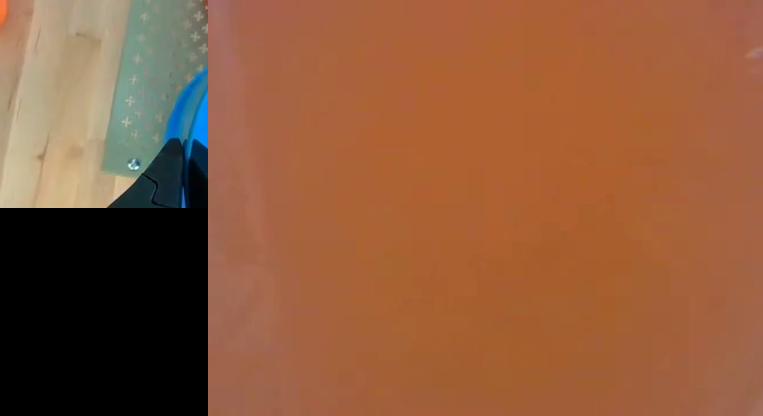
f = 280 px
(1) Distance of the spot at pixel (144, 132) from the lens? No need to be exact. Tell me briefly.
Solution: About 335 millimetres.
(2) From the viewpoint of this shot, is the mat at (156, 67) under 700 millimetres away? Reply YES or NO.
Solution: YES.
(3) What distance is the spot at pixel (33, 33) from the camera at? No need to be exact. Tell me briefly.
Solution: 364 millimetres from the camera.
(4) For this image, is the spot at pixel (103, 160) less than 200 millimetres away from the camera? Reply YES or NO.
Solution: NO.
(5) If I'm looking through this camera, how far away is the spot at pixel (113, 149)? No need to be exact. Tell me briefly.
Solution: About 340 millimetres.
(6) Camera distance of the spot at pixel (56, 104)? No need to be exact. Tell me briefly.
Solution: Close to 355 millimetres.
